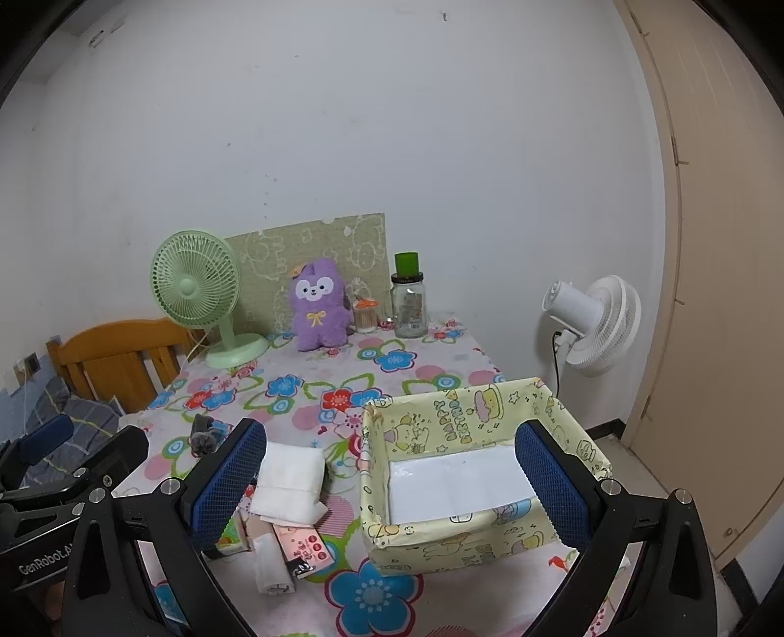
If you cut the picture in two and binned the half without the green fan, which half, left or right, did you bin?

right

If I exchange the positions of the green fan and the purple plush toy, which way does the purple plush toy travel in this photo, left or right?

left

